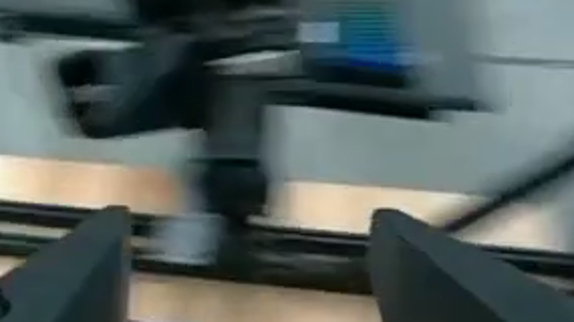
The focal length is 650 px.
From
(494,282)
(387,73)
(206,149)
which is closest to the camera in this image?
(494,282)

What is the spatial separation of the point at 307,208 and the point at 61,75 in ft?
1.341

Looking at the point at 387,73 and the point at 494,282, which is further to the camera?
the point at 387,73

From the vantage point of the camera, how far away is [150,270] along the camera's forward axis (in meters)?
0.697

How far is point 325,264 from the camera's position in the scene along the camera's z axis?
70.6 cm

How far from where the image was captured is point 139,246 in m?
0.715

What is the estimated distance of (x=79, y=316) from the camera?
2.85 inches

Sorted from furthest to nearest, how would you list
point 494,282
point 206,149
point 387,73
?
1. point 387,73
2. point 206,149
3. point 494,282

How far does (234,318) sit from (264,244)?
0.091 m

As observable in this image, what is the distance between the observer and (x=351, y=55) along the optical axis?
0.978 metres

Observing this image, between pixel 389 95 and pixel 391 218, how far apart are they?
83.9cm

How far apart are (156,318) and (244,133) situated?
20.8 cm

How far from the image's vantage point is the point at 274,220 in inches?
30.04

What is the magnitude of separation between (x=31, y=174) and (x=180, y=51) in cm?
48.4

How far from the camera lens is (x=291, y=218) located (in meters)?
0.774

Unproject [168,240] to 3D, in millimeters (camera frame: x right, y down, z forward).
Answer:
(-129, 86, 701)

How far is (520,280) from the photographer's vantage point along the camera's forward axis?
83 mm

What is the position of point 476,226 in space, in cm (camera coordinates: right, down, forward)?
(20.0, 6.9, 74.6)

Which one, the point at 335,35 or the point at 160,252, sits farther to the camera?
the point at 335,35

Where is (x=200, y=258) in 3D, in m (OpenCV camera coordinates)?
(-0.092, 0.102, 0.685)

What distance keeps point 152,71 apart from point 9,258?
1.278ft

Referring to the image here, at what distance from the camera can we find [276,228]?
2.423 ft
